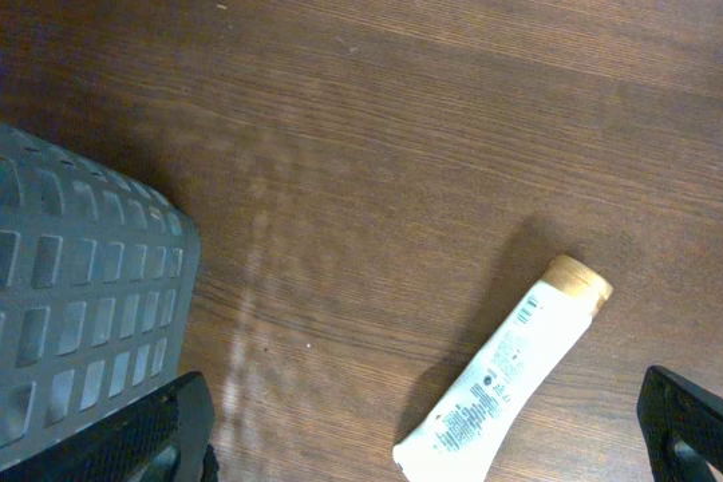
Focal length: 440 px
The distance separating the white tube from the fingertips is 25 centimetres.
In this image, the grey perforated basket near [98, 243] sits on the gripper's left.
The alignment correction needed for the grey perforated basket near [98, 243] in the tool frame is 18 centimetres left and 3 centimetres down.
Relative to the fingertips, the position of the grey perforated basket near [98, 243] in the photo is higher.
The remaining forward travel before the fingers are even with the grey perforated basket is 14 centimetres.
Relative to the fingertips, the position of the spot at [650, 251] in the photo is higher.
